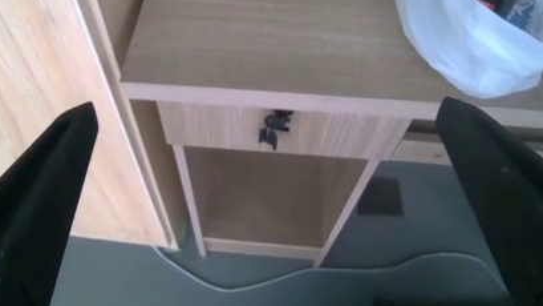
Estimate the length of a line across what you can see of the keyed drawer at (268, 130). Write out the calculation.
True size ≈ 27.4 cm
Edges: (164, 124), (398, 138)
Size in the image = √((398 − 164)² + (138 − 124)²) = 234 px
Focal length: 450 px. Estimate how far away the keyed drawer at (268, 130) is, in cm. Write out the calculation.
Distance from the camera = focal length × true size ÷ size in the image = 450 × 27.4 ÷ 234 = 52.7 cm
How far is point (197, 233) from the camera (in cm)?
90.7
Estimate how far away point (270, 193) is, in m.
1.00
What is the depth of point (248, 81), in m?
0.44
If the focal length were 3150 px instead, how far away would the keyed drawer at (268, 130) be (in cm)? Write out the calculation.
Distance from the camera = focal length × true size ÷ size in the image = 3150 × 27.4 ÷ 234 = 368.8 cm
